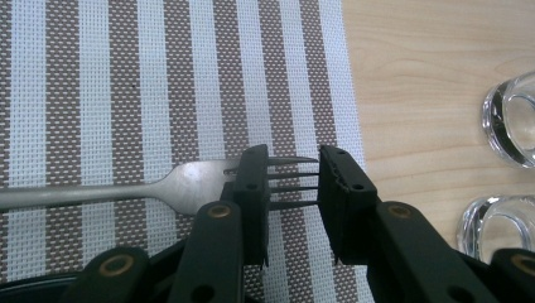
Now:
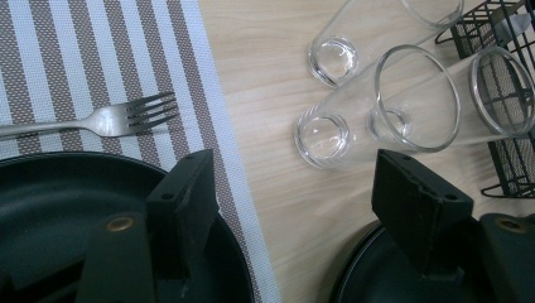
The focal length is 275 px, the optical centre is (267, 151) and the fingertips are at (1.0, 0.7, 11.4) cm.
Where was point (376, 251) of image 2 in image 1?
out of view
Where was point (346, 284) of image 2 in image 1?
out of view
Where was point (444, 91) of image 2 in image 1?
out of view
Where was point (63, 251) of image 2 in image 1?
out of view
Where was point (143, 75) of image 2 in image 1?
[253, 117]
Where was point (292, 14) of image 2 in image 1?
[463, 46]
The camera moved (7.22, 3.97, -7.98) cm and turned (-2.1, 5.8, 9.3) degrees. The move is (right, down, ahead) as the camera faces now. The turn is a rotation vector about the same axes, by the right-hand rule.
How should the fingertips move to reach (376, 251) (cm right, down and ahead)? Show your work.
Same point in image 1: out of view, so can't triangulate
Estimated depth ≈ 22.0 cm
Right of the camera = (x − centre x) × depth ÷ focal length = (376 − 267) × 22.0 ÷ 275 = 8.7 cm
Down from the camera = (y − centre y) × depth ÷ focal length = (251 − 151) × 22.0 ÷ 275 = 8.0 cm
Offset = (right, down, depth) − fingertips = (8.7, 8.0, 22.0) − (1.0, 0.7, 11.4) = (7.7, 7.3, 10.6) cm
Would the fingertips close on that exact spot? no
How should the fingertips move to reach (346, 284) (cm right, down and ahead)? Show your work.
Same point in image 1: out of view, so can't triangulate
Estimated depth ≈ 19.9 cm
Right of the camera = (x − centre x) × depth ÷ focal length = (346 − 267) × 19.9 ÷ 275 = 5.7 cm
Down from the camera = (y − centre y) × depth ÷ focal length = (284 − 151) × 19.9 ÷ 275 = 9.6 cm
Offset = (right, down, depth) − fingertips = (5.7, 9.6, 19.9) − (1.0, 0.7, 11.4) = (4.7, 8.9, 8.5) cm
Would the fingertips close on that exact spot? no
